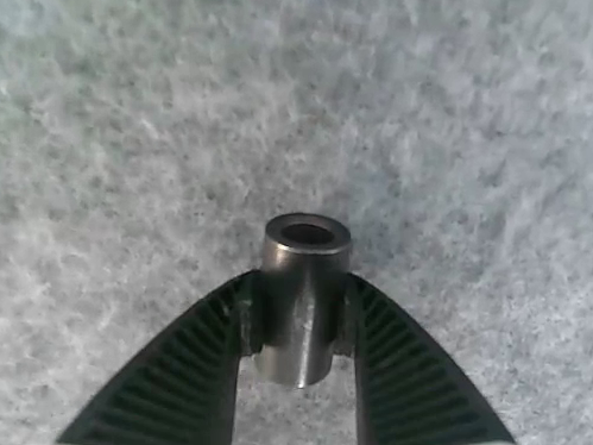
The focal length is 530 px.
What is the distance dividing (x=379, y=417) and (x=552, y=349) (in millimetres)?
71

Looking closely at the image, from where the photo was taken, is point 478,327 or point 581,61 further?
point 478,327

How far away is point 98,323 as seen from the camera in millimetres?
141

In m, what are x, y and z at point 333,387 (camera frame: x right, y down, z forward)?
(0.010, 0.044, 0.144)

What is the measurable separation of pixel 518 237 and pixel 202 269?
76mm

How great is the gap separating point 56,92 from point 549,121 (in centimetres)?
10.7

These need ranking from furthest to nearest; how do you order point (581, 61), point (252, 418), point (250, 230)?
point (252, 418), point (250, 230), point (581, 61)

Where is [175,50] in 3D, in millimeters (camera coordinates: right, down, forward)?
(-25, -36, 113)

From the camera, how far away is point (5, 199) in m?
0.13

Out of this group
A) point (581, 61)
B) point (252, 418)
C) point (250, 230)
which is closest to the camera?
point (581, 61)

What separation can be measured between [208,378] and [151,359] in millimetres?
11

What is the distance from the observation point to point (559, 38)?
106mm

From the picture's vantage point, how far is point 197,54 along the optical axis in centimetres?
11.2

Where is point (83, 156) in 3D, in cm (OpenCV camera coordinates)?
(-4.7, -1.5, 12.4)

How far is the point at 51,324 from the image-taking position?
0.14 meters

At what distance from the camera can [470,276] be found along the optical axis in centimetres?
12.9

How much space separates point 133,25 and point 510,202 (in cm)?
9.0

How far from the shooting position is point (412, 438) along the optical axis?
8.2 cm

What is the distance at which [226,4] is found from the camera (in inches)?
4.26

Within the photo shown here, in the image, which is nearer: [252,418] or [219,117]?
[219,117]

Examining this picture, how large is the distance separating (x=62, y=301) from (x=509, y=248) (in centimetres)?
11.1

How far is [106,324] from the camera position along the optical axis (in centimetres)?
14.1

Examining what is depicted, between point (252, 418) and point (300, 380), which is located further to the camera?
point (252, 418)
